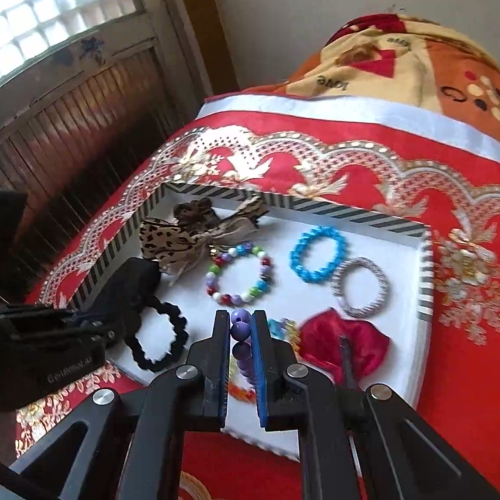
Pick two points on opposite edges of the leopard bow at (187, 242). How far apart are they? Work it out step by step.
Actual size ≈ 12.7 cm
Edge pixels: (141, 252), (257, 228)
Size in pixels = √((257 - 141)² + (252 - 228)²) = 118 px
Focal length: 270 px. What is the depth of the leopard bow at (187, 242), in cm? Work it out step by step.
Depth = focal length · actual size / size in pixels = 270 · 12.7 / 118 = 29.1 cm
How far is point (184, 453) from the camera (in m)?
0.174
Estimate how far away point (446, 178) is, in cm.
25.8
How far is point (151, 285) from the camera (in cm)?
27.4
